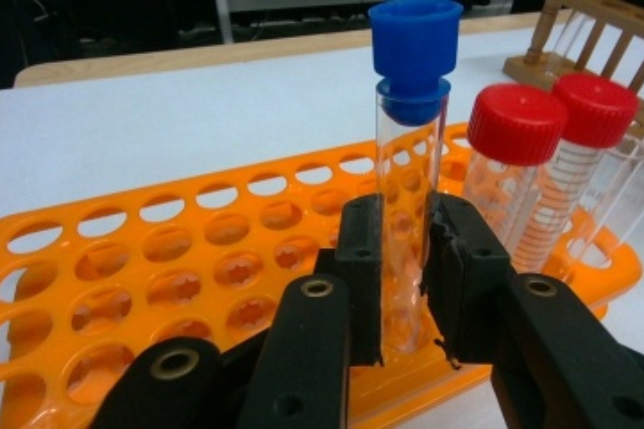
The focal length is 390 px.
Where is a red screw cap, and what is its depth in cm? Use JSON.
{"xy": [517, 122], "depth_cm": 8.1}
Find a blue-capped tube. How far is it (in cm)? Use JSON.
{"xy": [414, 24], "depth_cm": 5.6}
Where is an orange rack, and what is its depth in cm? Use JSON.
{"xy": [138, 267], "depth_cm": 14.0}
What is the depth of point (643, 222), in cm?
25.2
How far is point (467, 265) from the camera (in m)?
0.07
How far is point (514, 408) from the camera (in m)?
0.07
